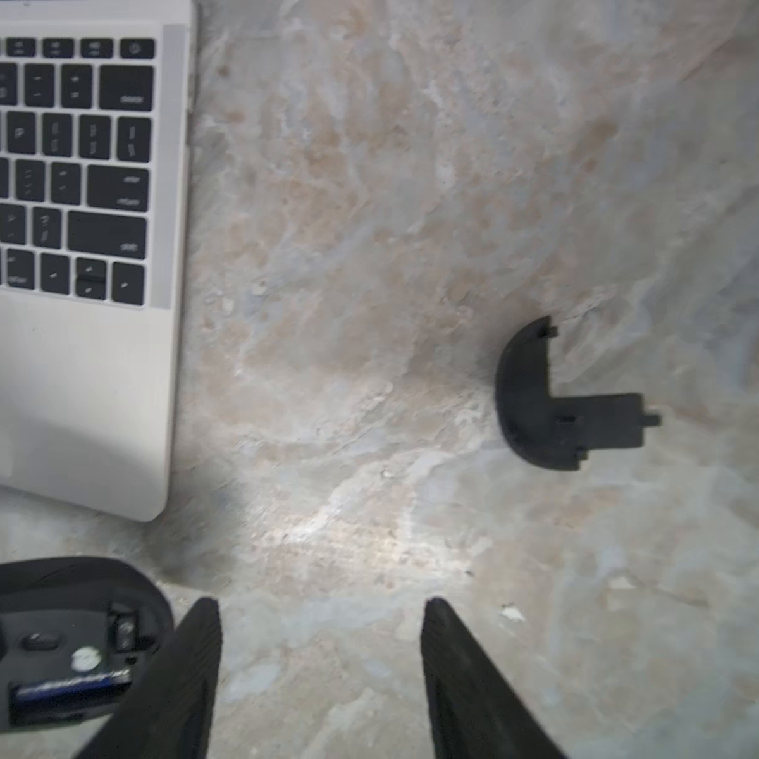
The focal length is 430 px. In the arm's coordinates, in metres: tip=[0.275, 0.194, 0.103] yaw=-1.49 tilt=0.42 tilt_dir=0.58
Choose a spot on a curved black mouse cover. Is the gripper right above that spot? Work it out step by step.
Curved black mouse cover: at (553, 400)
Where the gripper would land: (373, 480)
Error right in the picture ~ 0.071 m
Error up in the picture ~ 0.036 m
Picture right, in the arm's axes = (cos(yaw), sin(yaw)) = (cos(-1.49), sin(-1.49)) = (0.081, -0.997)
Picture up, in the arm's axes = (-sin(yaw), cos(yaw)) = (0.997, 0.081)
Move = error right * picture right + error up * picture up = 0.071 * (0.081, -0.997) + 0.036 * (0.997, 0.081) = (0.042, -0.068) m
Target = tip + move = (0.275, 0.194) + (0.042, -0.068) = (0.317, 0.126) m
Length of the move = sqrt(0.042**2 + (-0.068)**2) = 0.080 m
Lined up (within 0.02 m)? 0.080 >= 0.02, so no
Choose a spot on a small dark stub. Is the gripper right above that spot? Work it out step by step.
Small dark stub: at (124, 633)
Where the gripper would land: (373, 480)
Error right in the picture ~ -0.087 m
Error up in the picture ~ -0.046 m
Picture right, in the arm's axes = (cos(yaw), sin(yaw)) = (cos(-1.49), sin(-1.49)) = (0.081, -0.997)
Picture up, in the arm's axes = (-sin(yaw), cos(yaw)) = (0.997, 0.081)
Move = error right * picture right + error up * picture up = -0.087 * (0.081, -0.997) + (-0.046) * (0.997, 0.081) = (-0.053, 0.083) m
Target = tip + move = (0.275, 0.194) + (-0.053, 0.083) = (0.222, 0.277) m
Length of the move = sqrt((-0.053)**2 + 0.083**2) = 0.098 m
Lined up (within 0.02 m)? 0.098 >= 0.02, so no
